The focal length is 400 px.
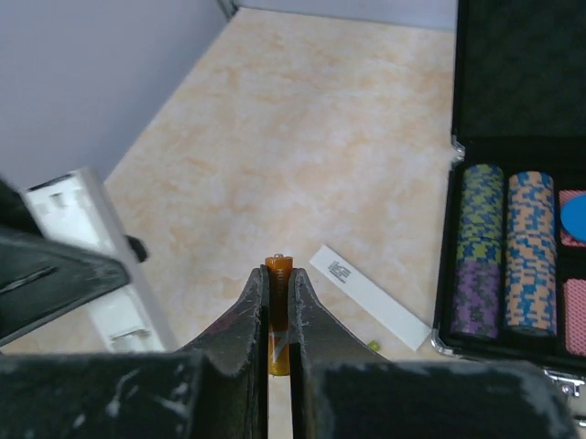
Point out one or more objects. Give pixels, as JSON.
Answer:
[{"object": "brownish-orange battery", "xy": [277, 315]}]

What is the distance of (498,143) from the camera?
41.0cm

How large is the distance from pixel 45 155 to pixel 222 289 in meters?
0.379

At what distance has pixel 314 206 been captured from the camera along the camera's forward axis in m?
0.500

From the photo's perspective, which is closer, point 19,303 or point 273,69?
point 19,303

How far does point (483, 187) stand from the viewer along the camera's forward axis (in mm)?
390

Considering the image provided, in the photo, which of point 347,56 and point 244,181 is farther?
point 347,56

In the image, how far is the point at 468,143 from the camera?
0.422 m

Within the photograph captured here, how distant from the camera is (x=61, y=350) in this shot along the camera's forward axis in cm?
52.4

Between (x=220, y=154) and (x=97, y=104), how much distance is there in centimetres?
24.4

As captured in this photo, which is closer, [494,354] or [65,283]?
[65,283]

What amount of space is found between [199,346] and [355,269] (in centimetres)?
37.8

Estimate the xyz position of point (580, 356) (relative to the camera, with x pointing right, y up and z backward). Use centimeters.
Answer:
(23.5, -11.2, -31.9)

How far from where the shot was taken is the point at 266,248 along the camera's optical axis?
49.4 centimetres

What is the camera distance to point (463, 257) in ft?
1.212

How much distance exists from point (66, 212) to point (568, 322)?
1.267 feet

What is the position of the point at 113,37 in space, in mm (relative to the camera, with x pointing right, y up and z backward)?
(-293, 296, -641)

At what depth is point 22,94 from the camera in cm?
56.5
